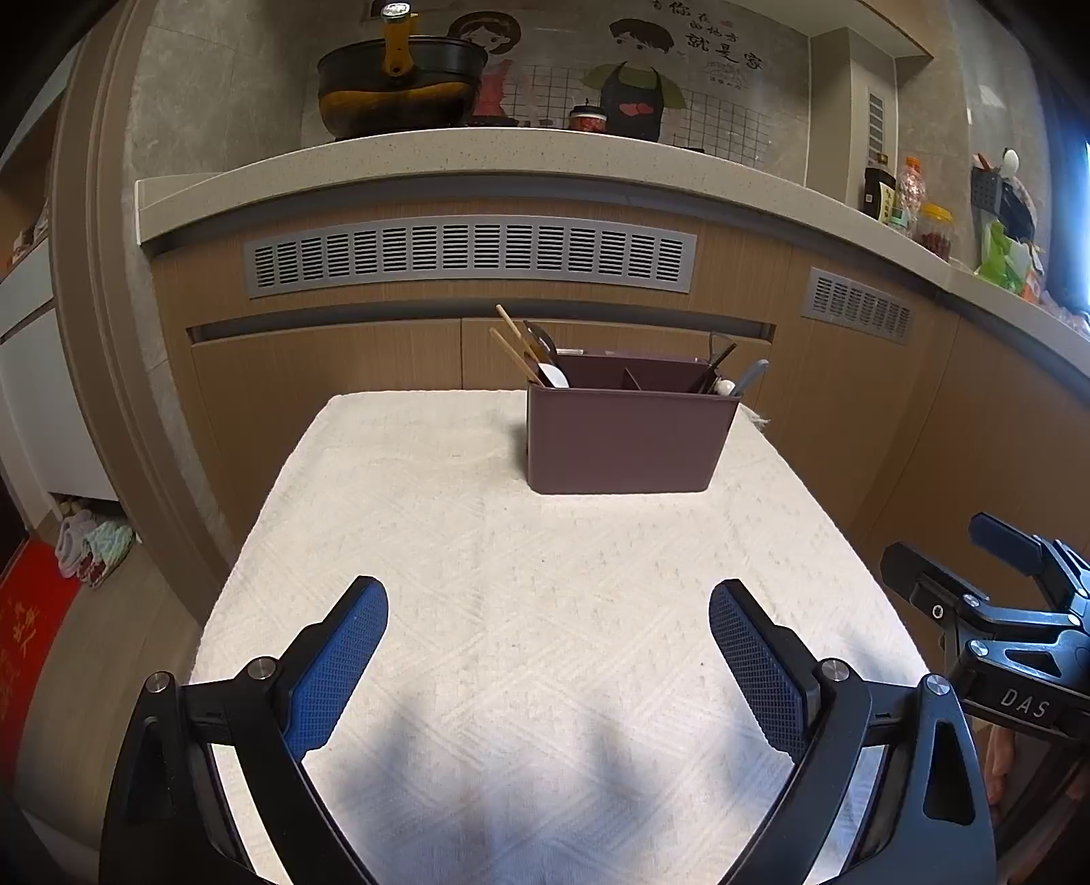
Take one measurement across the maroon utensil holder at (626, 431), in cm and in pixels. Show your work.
True span ≈ 12.9 cm
Edges: (632, 356), (634, 492)
Span in pixels = √((634 − 632)² + (492 − 356)²) = 136 px
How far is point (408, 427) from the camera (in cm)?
45.0
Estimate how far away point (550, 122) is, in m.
0.767
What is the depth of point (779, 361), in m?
0.556
